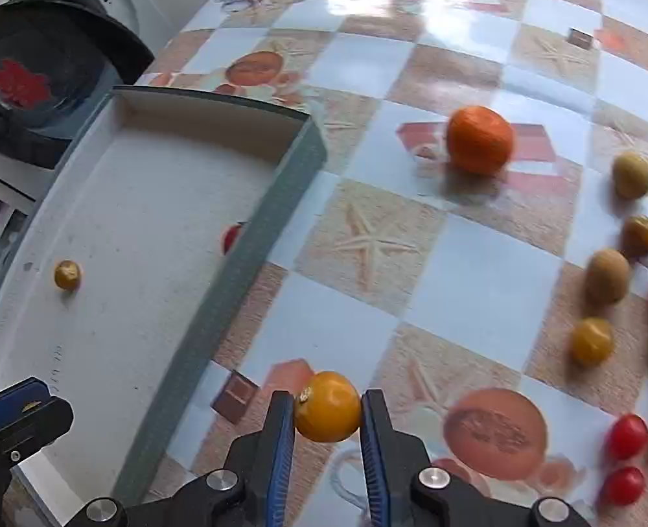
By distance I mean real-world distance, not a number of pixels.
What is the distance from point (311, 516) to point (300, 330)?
0.320 feet

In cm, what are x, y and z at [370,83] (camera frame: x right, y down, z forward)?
(3.1, -12.5, 25.4)

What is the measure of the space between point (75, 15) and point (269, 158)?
0.47 m

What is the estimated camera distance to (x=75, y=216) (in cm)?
29.0

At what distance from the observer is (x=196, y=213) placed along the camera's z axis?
249mm

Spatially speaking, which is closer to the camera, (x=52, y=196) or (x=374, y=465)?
(x=374, y=465)

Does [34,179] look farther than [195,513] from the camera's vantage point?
Yes

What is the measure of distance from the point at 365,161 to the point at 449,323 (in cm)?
10.8

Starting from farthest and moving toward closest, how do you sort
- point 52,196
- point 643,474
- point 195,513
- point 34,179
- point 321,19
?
point 34,179 → point 321,19 → point 52,196 → point 643,474 → point 195,513

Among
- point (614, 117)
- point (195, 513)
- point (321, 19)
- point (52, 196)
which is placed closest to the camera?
point (195, 513)

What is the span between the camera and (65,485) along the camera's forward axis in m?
0.20

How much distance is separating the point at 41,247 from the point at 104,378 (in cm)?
14.8

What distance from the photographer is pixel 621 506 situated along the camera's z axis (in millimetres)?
127

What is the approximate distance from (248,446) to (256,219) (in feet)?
0.43

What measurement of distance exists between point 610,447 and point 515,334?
75 millimetres

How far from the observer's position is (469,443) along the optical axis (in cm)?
16.4

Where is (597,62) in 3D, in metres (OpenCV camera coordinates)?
(0.199, -0.155, 0.216)

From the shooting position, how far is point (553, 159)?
0.660 ft

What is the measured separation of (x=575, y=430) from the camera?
0.15 meters

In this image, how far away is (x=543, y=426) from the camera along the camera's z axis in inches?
6.13

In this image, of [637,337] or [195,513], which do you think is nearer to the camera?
[195,513]

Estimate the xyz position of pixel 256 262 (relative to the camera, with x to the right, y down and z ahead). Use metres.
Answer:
(-0.037, -0.001, 0.217)

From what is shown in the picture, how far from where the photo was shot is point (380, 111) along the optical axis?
24.3 cm
